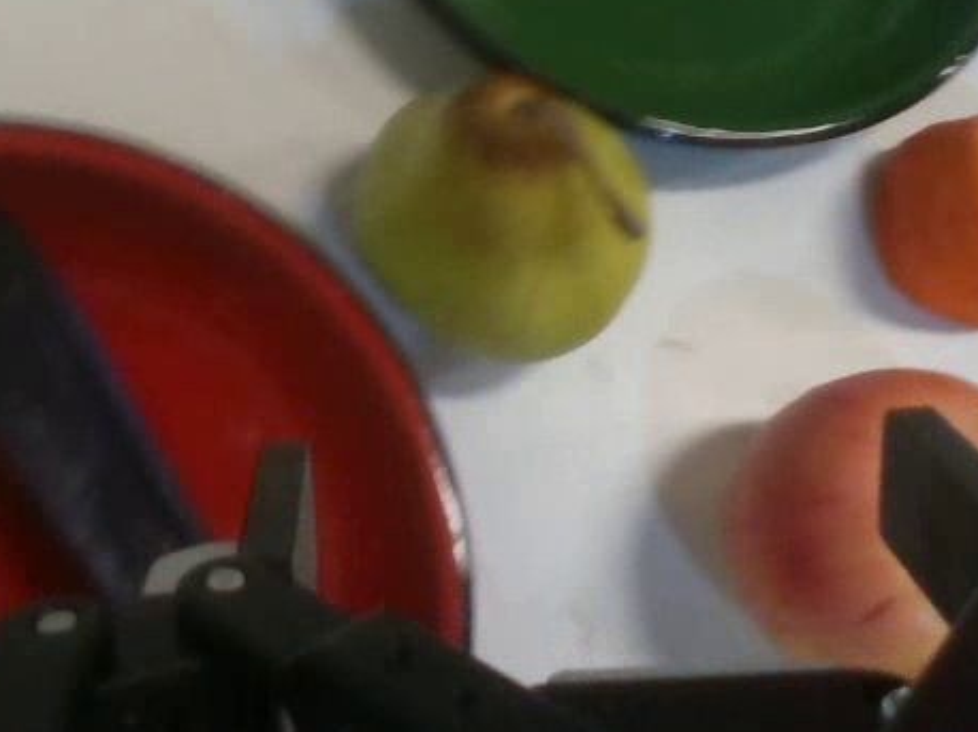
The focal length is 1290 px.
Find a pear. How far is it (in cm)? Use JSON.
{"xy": [500, 208], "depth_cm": 30.1}
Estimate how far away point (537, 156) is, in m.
0.294
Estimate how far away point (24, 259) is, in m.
0.321
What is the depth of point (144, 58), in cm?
38.3
